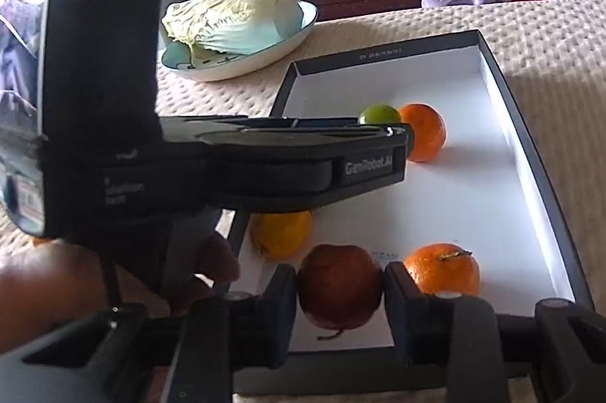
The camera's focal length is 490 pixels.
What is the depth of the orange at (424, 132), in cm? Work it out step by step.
True span: about 3.9 cm
Edges: (419, 103), (429, 160)
Span in the image = sqrt((429 - 419)^2 + (160 - 103)^2) = 58 px
Distance = focal length * true span / span in the image = 490 * 3.9 / 58 = 32.9 cm
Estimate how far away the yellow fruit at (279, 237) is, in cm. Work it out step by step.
True span: about 3.6 cm
Edges: (251, 239), (310, 235)
Span in the image = sqrt((310 - 251)^2 + (239 - 235)^2) = 59 px
Distance = focal length * true span / span in the image = 490 * 3.6 / 59 = 29.9 cm
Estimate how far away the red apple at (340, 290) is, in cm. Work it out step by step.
True span: about 2.4 cm
Edges: (340, 245), (340, 333)
Span in the image = 333 - 245 = 88 px
Distance = focal length * true span / span in the image = 490 * 2.4 / 88 = 13.4 cm
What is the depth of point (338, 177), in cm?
15.8
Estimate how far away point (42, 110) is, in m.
0.105
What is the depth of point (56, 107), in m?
0.107
